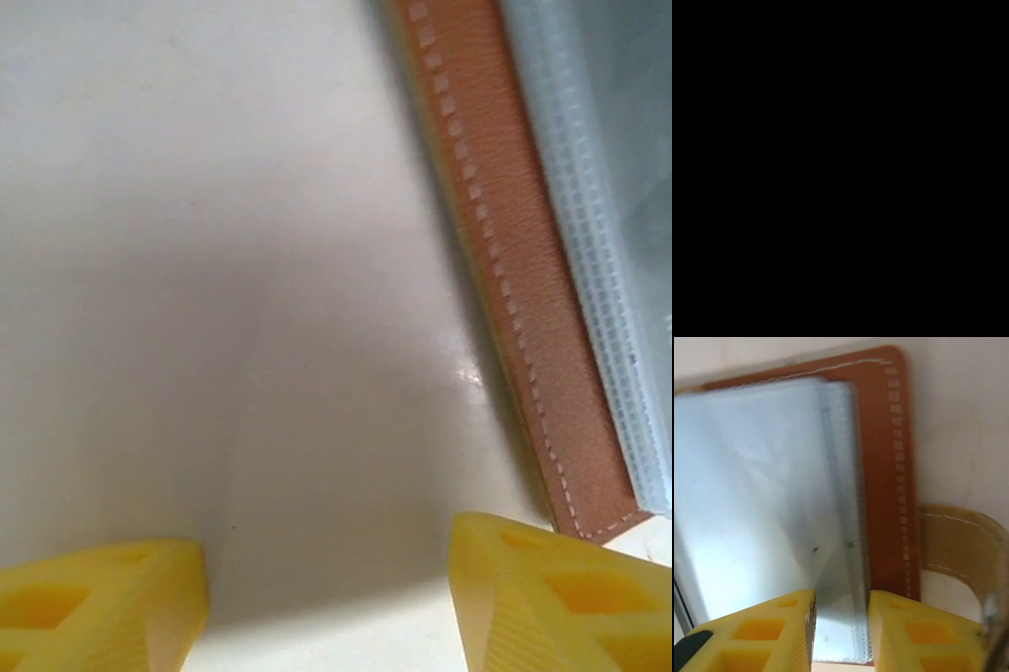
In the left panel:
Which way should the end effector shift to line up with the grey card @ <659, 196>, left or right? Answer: right
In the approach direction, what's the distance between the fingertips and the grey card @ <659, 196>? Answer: Roughly 11mm.
